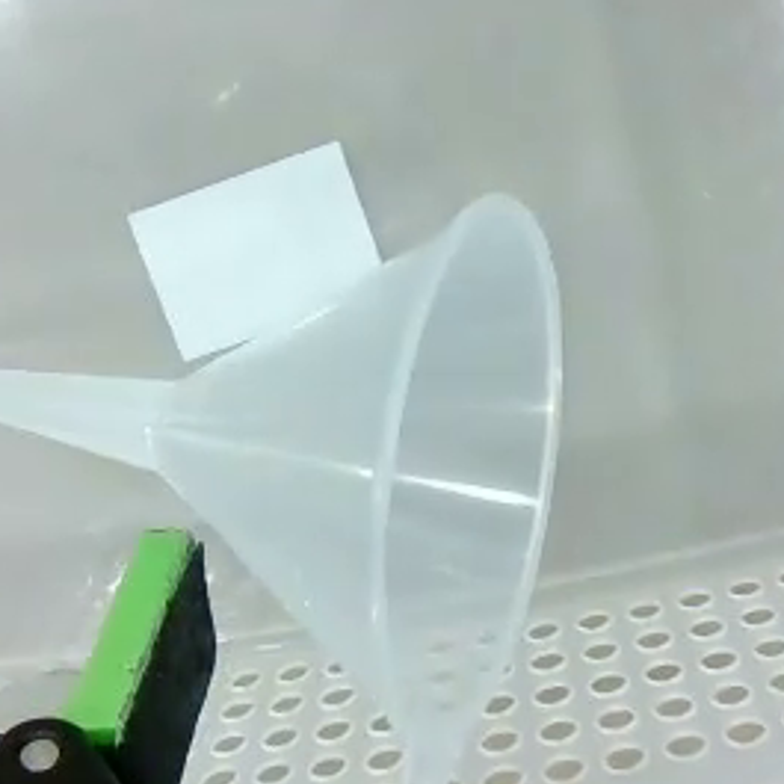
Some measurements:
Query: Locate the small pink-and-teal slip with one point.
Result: I'd need a view that shows the small pink-and-teal slip, and this one doesn't.
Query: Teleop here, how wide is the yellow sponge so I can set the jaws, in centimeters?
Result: I can't see the yellow sponge here.
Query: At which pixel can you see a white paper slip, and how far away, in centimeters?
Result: 247,249, 23.6 cm
